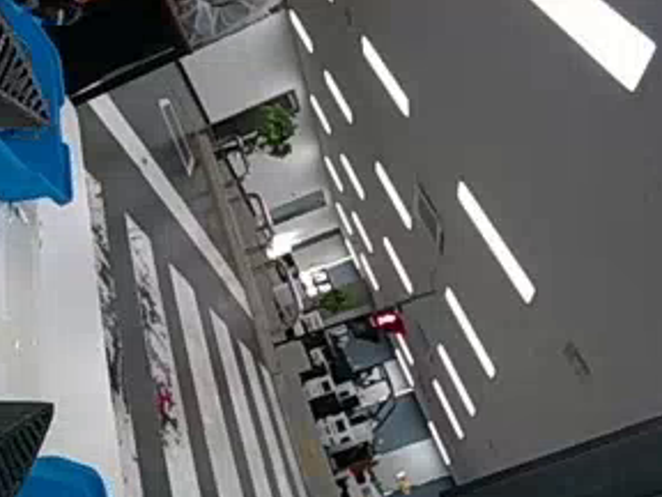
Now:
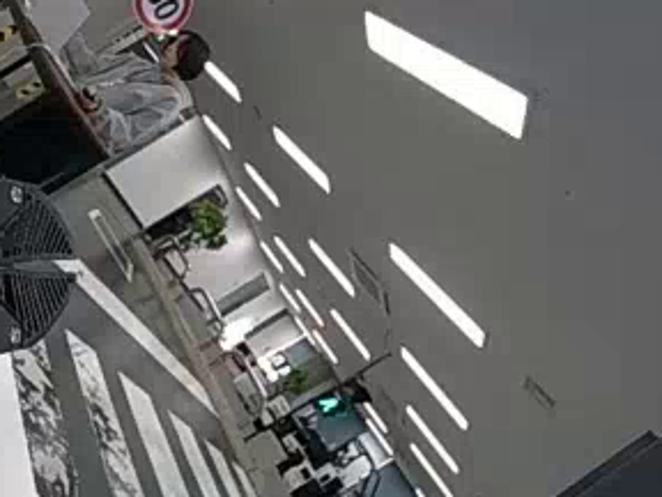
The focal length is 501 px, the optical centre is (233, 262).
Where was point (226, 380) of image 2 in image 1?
[266, 287]
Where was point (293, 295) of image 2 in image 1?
[347, 216]
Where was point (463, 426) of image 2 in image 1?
[490, 374]
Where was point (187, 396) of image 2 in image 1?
[227, 296]
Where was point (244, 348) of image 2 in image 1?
[289, 260]
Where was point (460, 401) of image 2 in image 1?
[494, 351]
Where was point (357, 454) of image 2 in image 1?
[379, 378]
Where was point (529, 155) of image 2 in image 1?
[634, 112]
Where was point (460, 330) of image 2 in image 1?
[512, 283]
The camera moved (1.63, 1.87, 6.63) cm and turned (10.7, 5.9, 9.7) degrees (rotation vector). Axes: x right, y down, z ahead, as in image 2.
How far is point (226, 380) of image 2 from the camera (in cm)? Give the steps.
Same point in image 1: (266, 287)
Lens distortion: small
Without the rotation = (266, 287) rotated by (-10.7, -5.9, -9.7) degrees = (227, 381)
Disparity in x = 227 − 226 = 1 px, too small to triangulate
Depth ≈ 797.3 cm
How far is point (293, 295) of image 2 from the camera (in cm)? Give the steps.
Same point in image 1: (347, 216)
Lens distortion: small
Without the rotation = (347, 216) rotated by (-10.7, -5.9, -9.7) degrees = (292, 296)
Disparity in x = 292 − 293 = -1 px, too small to triangulate
Depth ≈ 843.6 cm
